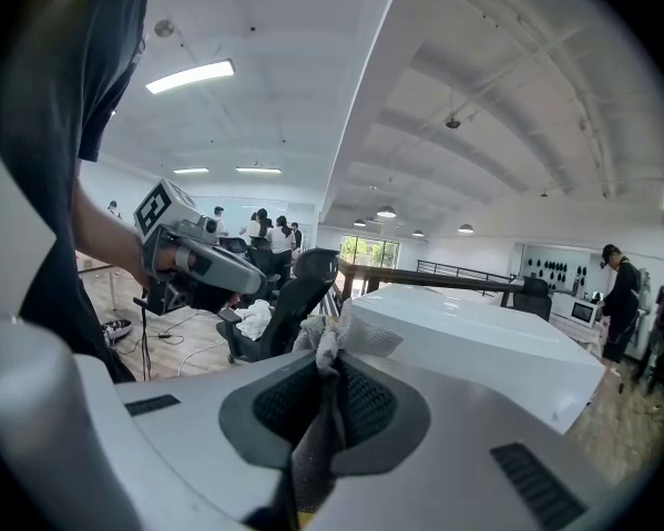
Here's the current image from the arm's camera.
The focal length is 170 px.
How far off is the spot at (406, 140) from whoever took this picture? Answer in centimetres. About 295.9 centimetres
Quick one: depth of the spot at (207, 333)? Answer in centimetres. About 159.7 centimetres
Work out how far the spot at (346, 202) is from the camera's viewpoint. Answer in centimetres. About 603.7 centimetres
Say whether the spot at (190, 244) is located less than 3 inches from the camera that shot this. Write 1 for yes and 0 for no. 0
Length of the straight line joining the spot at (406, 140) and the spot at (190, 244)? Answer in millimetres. About 4242 millimetres
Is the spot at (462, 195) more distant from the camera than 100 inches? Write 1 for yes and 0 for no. 1
